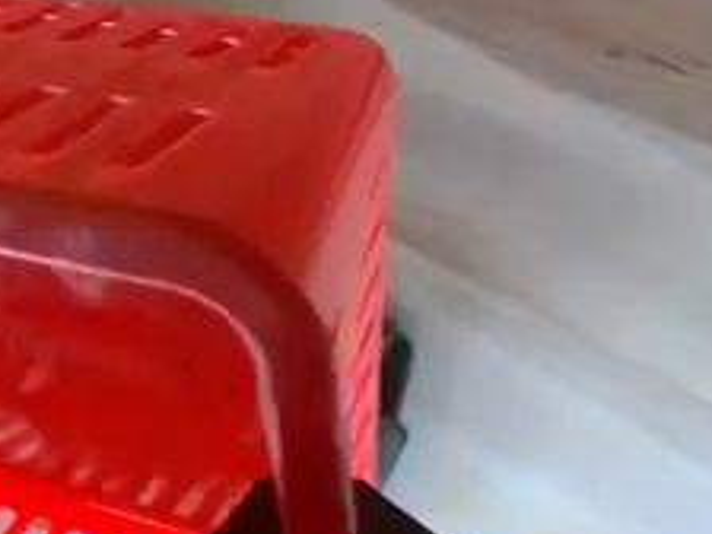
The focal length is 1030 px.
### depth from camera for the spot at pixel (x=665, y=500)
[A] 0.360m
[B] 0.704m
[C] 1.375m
A

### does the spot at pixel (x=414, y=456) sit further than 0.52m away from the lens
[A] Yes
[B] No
B

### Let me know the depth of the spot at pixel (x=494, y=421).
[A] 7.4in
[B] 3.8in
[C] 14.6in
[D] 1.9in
C

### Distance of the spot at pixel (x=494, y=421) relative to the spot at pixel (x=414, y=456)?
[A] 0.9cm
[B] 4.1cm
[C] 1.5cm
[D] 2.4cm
B

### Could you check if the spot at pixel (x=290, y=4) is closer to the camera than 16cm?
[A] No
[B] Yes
A

